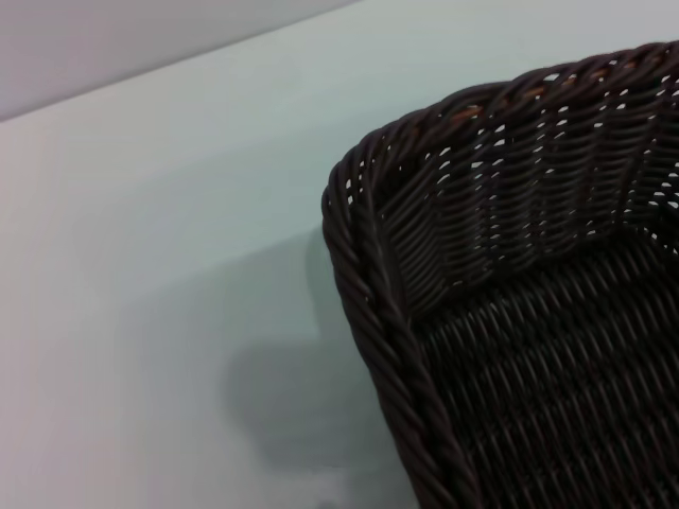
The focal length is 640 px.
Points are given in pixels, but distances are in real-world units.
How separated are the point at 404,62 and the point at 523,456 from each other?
0.286 metres

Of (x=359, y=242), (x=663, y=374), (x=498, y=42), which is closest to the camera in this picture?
(x=359, y=242)

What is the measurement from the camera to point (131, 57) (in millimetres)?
472

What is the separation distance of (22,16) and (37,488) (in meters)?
0.288

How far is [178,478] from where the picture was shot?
0.348 m

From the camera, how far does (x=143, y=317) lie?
1.293 feet

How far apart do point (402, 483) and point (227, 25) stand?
34.2cm

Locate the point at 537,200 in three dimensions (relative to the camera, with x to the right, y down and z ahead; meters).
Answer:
(0.110, -0.030, 0.349)

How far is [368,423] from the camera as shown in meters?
0.359

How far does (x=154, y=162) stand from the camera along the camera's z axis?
448mm

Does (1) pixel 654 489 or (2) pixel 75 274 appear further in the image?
(2) pixel 75 274

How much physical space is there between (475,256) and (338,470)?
13.9 centimetres

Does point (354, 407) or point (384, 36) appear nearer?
point (354, 407)

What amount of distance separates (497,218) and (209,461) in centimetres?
20.3

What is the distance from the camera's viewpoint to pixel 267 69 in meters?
0.481

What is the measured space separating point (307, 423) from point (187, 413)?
0.068 m

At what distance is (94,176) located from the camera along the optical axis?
0.446 m

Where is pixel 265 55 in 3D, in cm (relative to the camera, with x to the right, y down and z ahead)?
(-5.0, -15.2, 48.8)

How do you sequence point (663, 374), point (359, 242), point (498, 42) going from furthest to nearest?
point (498, 42)
point (663, 374)
point (359, 242)

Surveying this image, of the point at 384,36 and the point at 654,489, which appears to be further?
the point at 384,36

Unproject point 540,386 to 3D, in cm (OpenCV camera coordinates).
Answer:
(11.3, 7.0, 35.2)

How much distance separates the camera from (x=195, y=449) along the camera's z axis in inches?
14.01

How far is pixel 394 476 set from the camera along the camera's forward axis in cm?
34.6
